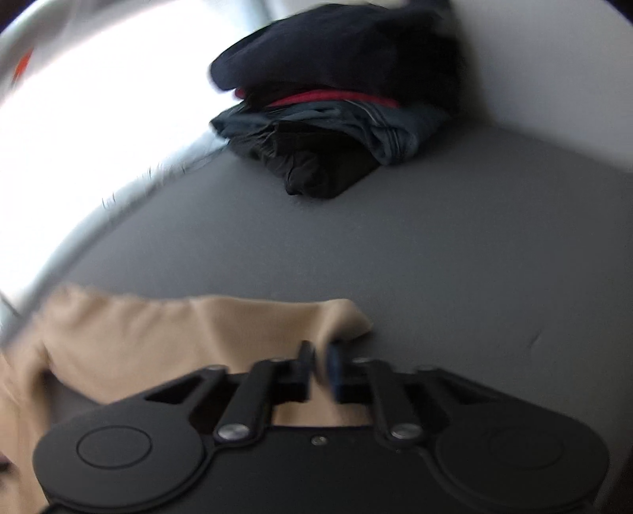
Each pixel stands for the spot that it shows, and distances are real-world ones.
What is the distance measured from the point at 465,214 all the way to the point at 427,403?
0.246 m

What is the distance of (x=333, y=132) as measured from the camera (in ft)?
1.090

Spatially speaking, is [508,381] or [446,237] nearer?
[508,381]

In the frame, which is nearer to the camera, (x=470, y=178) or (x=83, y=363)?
(x=83, y=363)

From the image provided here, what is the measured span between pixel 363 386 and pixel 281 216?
0.288 metres

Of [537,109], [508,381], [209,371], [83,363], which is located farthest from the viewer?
[537,109]

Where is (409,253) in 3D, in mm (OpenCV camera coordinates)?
(76, -20, 252)

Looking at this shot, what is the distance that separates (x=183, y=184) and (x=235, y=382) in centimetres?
60.0

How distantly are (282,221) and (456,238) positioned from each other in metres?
0.197

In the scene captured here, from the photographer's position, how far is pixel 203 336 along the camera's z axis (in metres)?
0.201

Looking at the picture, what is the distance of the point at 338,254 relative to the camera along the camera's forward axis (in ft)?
0.907

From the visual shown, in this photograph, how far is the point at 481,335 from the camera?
0.181 metres

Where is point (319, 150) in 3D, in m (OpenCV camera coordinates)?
(-0.004, -0.151, 0.333)

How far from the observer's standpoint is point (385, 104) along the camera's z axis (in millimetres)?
306

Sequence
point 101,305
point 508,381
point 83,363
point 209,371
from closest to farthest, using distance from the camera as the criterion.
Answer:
1. point 209,371
2. point 508,381
3. point 83,363
4. point 101,305

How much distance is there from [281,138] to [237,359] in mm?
264

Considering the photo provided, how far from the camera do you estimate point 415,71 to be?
10.99 inches

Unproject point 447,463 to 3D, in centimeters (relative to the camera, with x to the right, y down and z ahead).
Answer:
(2.3, 3.6, 4.4)

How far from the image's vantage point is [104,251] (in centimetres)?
47.5

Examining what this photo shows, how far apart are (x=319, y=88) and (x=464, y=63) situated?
9.64 inches

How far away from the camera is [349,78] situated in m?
0.274

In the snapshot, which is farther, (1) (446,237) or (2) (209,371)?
(1) (446,237)

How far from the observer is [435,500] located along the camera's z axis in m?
0.036
